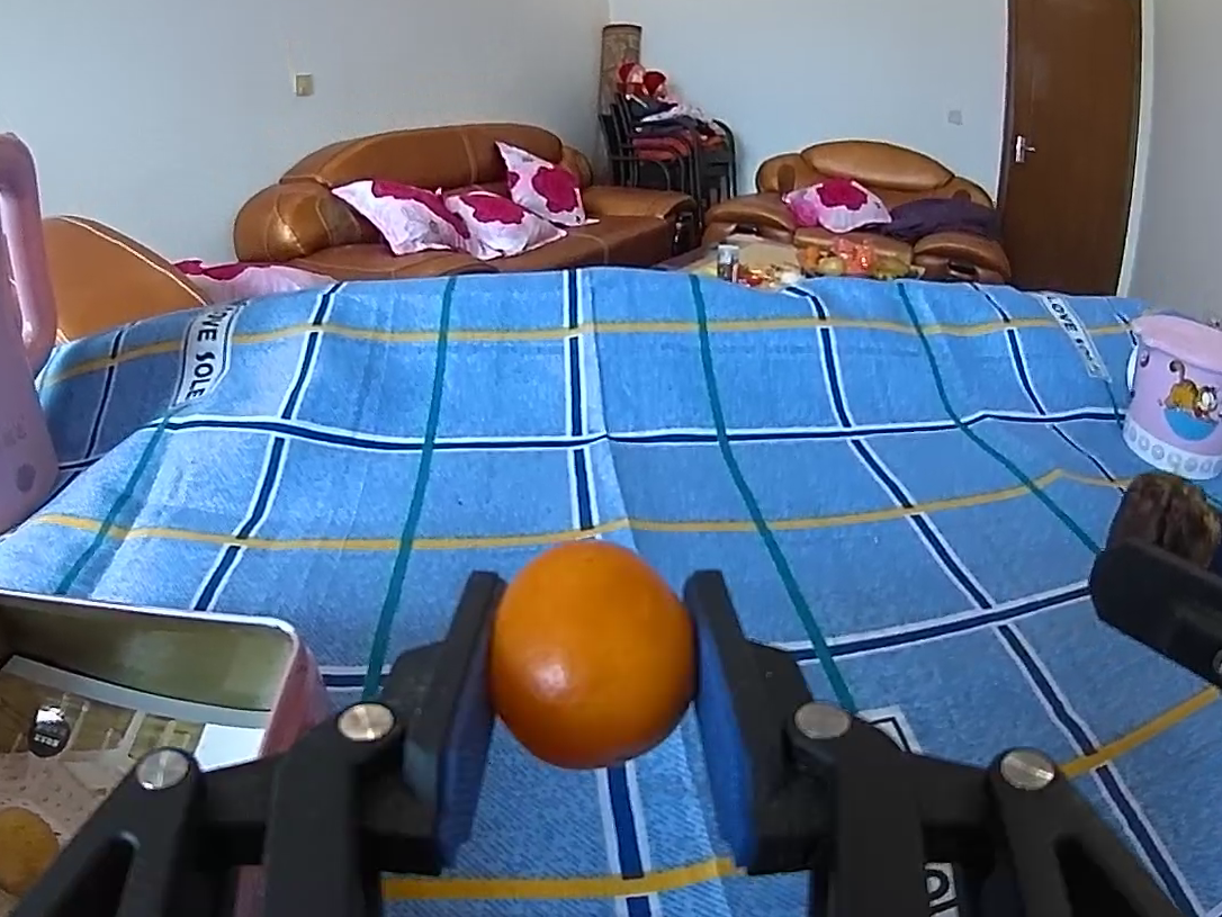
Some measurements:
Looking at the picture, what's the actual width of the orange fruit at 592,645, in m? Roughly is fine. Approximately 0.03 m.
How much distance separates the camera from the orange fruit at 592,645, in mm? Estimated at 94 mm.
